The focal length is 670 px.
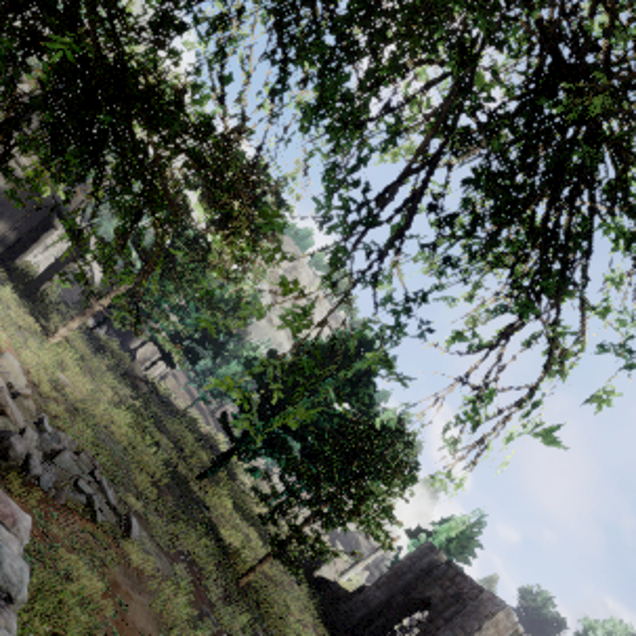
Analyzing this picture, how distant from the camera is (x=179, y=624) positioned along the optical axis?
12417mm

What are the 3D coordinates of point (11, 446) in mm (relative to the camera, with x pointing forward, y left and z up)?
(11715, 5611, -2391)

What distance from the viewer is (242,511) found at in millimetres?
32631

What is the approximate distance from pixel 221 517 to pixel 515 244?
83.1ft

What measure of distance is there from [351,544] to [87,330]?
40.5m

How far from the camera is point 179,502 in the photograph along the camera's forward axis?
21990mm

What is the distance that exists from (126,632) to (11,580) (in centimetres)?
780

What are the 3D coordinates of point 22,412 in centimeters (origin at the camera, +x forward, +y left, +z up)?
(1300, 597, -196)

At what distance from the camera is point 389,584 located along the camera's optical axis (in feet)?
97.4

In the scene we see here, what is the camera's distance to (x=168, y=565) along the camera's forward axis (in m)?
15.1

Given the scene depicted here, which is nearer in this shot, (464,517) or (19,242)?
(19,242)

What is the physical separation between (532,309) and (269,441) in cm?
2835

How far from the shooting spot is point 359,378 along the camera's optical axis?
31.0m

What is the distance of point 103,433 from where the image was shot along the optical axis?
1921 cm

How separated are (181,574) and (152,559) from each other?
1510 mm

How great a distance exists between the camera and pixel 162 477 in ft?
73.3

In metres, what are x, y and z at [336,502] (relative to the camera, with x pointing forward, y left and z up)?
(21.98, -0.61, -6.33)

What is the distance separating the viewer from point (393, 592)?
29233 millimetres

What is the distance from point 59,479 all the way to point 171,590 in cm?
352
